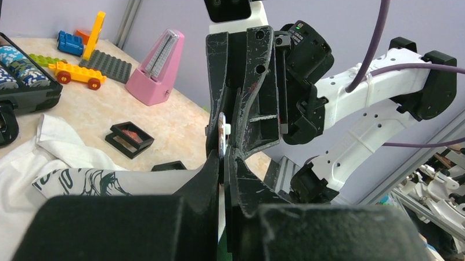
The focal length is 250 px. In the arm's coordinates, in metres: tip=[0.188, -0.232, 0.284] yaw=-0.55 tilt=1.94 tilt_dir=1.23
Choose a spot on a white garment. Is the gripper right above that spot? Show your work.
White garment: at (9, 199)
Spot straight below the gripper: below the image
Gap right in the image ~ -0.178 m
Gap up in the image ~ 0.115 m
Image right, in the arm's axes = (cos(yaw), sin(yaw)) = (cos(-0.55), sin(-0.55)) = (0.853, -0.523)
Image up, in the arm's axes = (-sin(yaw), cos(yaw)) = (0.523, 0.853)
Move = gap right * image right + gap up * image up = -0.178 * (0.853, -0.523) + 0.115 * (0.523, 0.853) = (-0.092, 0.191) m
Target = tip + move = (0.188, -0.232) + (-0.092, 0.191) = (0.096, -0.041) m
Distance to move = sqrt((-0.092)**2 + 0.191**2) = 0.212 m
Lined up (within 0.02 m)? 0.212 >= 0.02, so no
